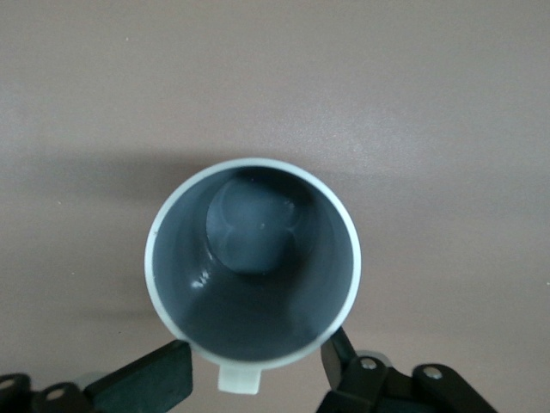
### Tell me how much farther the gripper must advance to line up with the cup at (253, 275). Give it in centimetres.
4.6 cm

